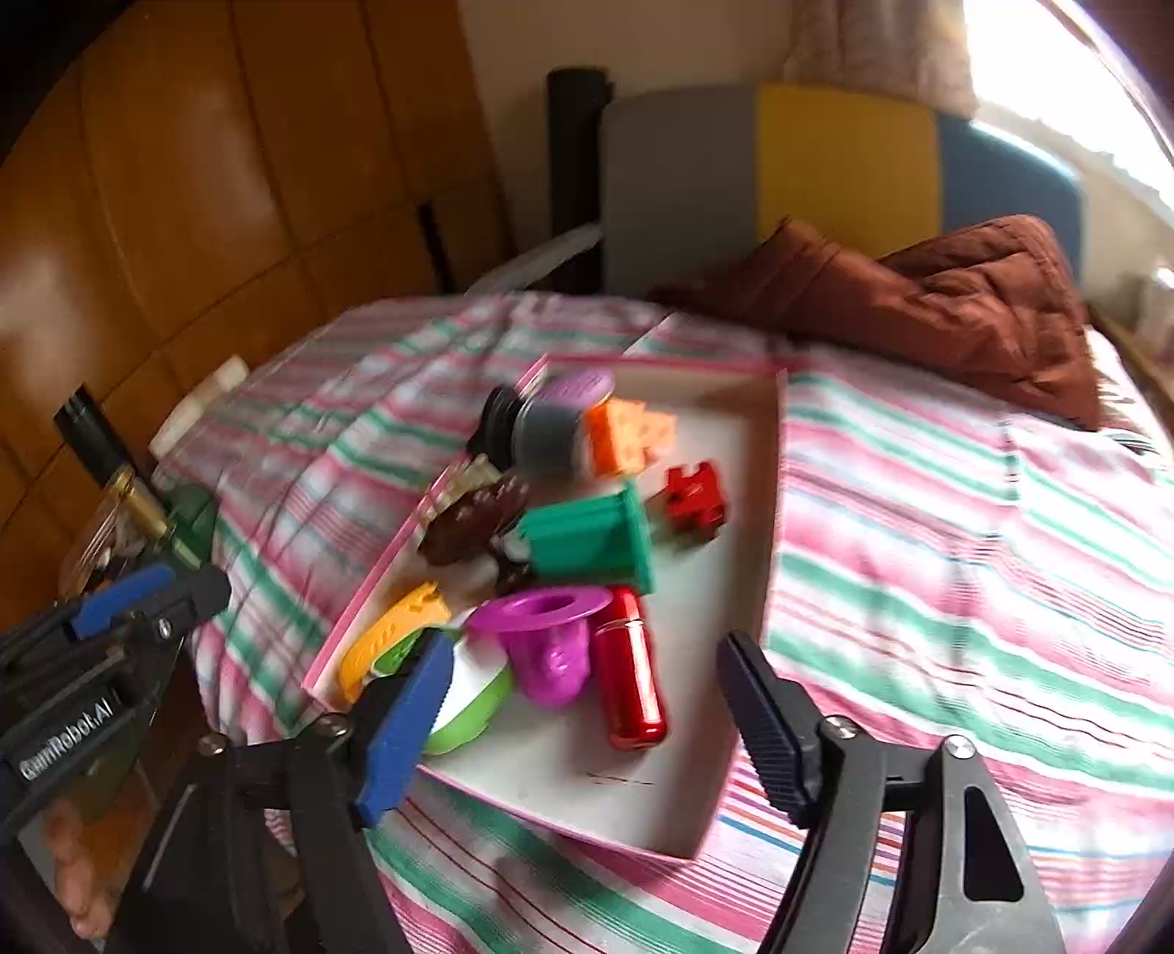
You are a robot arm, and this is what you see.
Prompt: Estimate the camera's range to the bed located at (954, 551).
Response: 200mm

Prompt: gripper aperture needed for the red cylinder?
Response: 24mm

